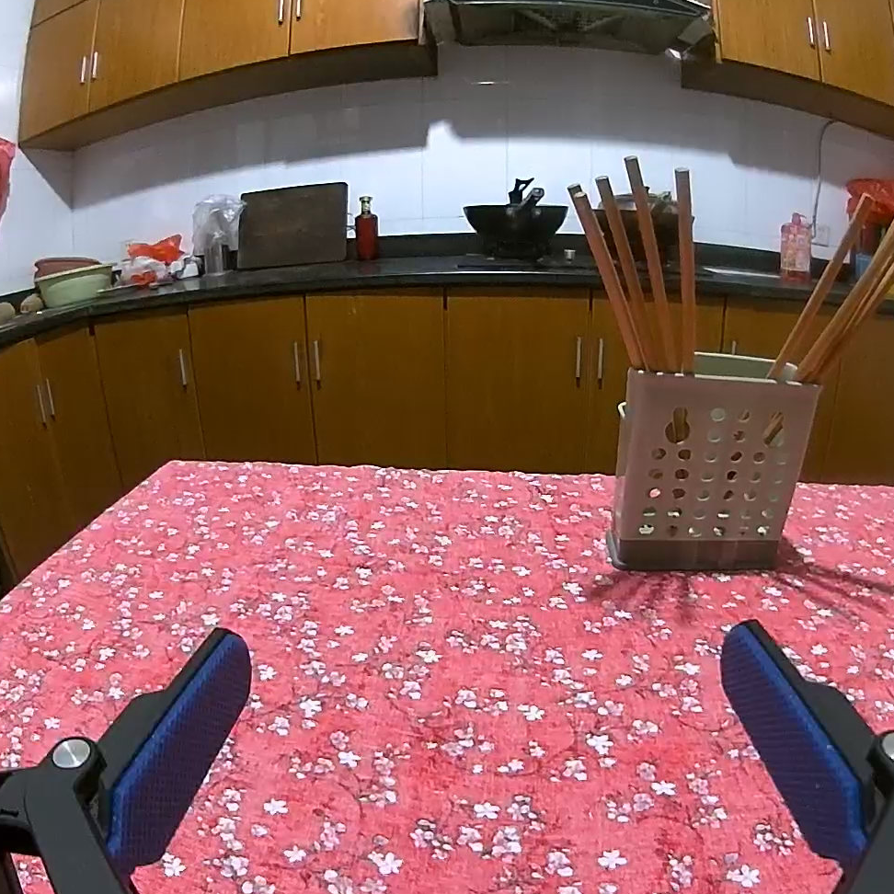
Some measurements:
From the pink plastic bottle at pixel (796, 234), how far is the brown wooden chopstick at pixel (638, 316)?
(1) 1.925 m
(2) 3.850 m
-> (1)
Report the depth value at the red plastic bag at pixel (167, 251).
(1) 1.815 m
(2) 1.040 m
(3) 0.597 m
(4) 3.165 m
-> (1)
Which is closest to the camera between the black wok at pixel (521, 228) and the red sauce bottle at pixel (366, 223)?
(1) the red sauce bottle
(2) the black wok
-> (2)
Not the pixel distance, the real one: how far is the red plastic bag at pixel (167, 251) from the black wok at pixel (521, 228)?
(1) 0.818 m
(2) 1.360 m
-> (2)
